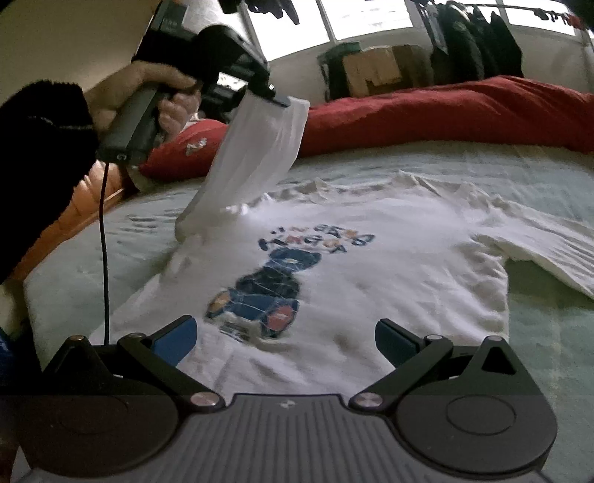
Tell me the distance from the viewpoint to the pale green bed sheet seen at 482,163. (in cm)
About 39 centimeters.
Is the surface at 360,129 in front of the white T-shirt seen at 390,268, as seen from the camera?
No.
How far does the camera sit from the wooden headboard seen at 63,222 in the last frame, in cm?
About 101 centimeters.
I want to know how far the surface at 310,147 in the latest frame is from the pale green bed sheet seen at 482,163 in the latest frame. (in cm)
About 44 centimeters.
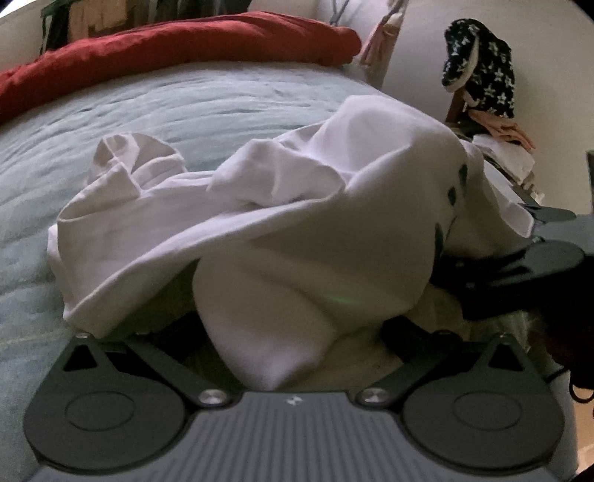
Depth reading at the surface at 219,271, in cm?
About 10 centimeters.
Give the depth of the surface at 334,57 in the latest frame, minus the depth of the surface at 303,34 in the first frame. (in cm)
-122 centimeters.
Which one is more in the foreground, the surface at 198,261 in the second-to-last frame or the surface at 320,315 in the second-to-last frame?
The surface at 320,315 in the second-to-last frame.
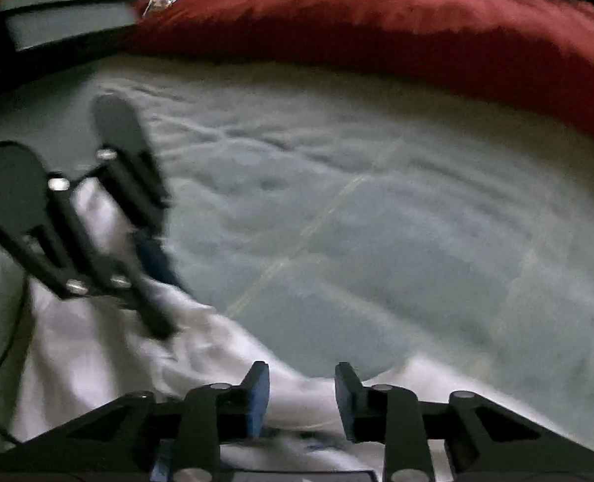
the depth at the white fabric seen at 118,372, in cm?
About 18 centimeters.
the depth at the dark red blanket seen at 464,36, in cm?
About 35 centimeters.
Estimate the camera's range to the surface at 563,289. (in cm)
About 21 centimeters.
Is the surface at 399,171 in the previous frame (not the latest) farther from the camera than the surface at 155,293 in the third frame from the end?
No.
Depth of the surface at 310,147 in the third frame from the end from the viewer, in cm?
About 69 centimeters.
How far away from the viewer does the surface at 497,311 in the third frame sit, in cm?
About 21 centimeters.
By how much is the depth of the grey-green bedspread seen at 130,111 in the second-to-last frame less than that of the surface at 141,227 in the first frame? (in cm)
34 centimeters.
